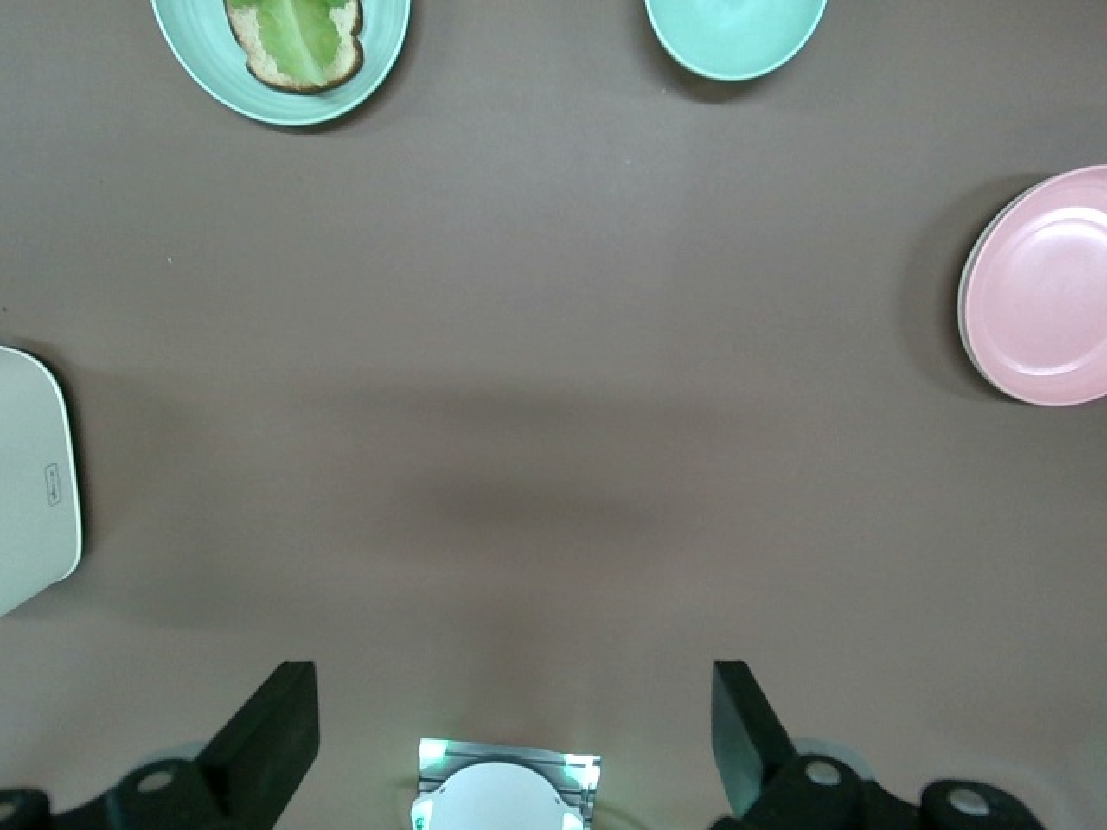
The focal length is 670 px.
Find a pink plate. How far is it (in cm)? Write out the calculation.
Pixel: (1031, 312)
Edges: (1032, 189), (1032, 402)
Apparent size = 402 − 189 = 213 px
Physical size ≈ 18.1 cm
Depth = focal length × physical size ÷ apparent size = 670 × 18.1 ÷ 213 = 56.9 cm
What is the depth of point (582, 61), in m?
0.537
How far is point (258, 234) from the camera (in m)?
0.575
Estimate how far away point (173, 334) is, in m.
0.599
